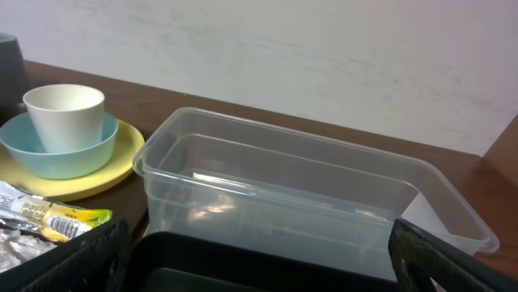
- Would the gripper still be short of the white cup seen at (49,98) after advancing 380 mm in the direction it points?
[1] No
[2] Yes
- 1
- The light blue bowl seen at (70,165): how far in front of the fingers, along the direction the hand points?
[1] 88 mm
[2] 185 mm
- 2
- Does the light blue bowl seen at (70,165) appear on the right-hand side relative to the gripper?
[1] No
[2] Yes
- 1
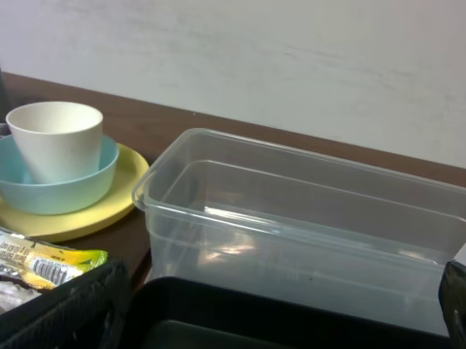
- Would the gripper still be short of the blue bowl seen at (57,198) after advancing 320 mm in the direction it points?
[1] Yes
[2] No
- 2
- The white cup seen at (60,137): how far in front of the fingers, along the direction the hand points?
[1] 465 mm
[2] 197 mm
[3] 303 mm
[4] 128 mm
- 2
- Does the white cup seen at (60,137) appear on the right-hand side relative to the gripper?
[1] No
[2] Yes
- 1
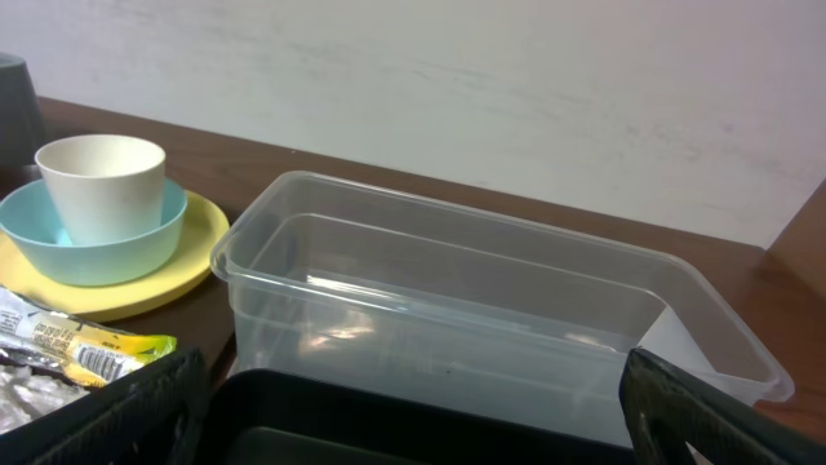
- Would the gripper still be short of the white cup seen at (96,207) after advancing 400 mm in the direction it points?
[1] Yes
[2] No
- 2
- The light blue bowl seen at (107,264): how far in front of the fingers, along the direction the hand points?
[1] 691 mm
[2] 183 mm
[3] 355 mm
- 2
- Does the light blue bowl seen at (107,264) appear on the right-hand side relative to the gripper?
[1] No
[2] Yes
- 1
